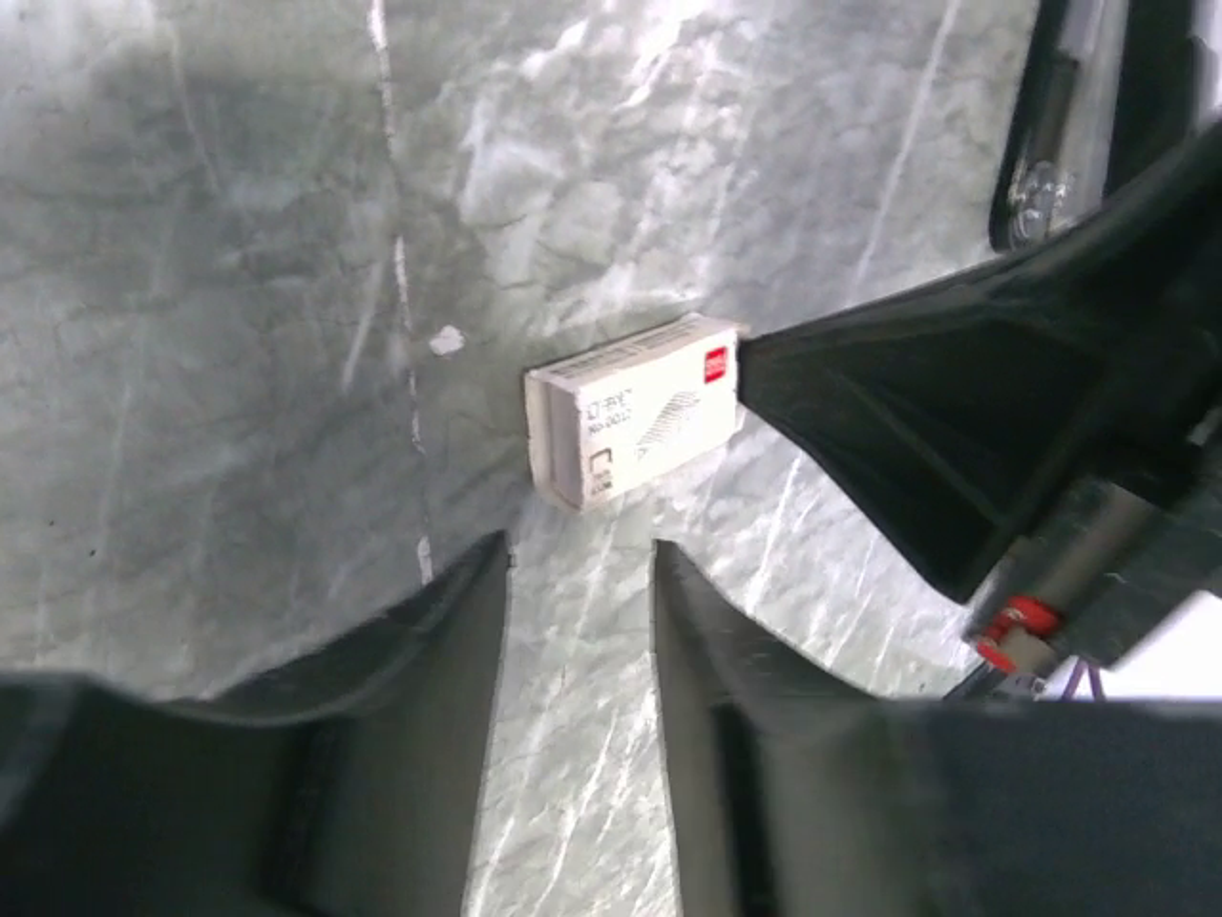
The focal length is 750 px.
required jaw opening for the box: 3.3 centimeters
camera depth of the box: 16.6 centimeters
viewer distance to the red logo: 18.1 centimeters
